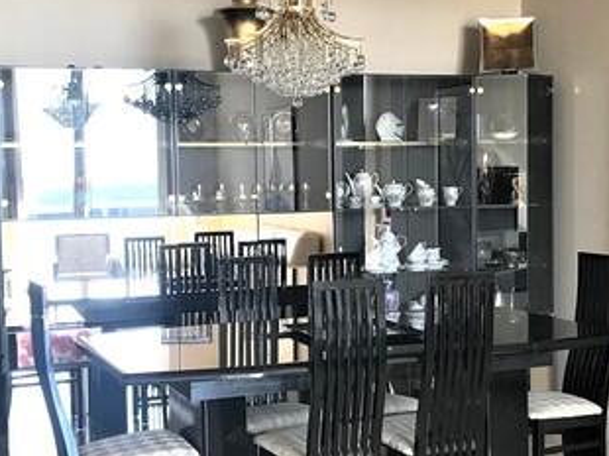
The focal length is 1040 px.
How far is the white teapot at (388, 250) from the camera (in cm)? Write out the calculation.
Edges: (387, 221), (383, 273)
Physical size ~ 29.8 cm
Size in the image = sqrt((387 - 383)**2 + (273 - 221)**2) = 52 px
Distance from the camera = focal length * physical size / size in the image = 1040 * 29.8 / 52 = 596.0 cm
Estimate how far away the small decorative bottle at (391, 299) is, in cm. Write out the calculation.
Edges: (391, 278), (394, 321)
Physical size ~ 20.9 cm
Size in the image = sqrt((394 - 391)**2 + (321 - 278)**2) = 43 px
Distance from the camera = focal length * physical size / size in the image = 1040 * 20.9 / 43 = 505.5 cm
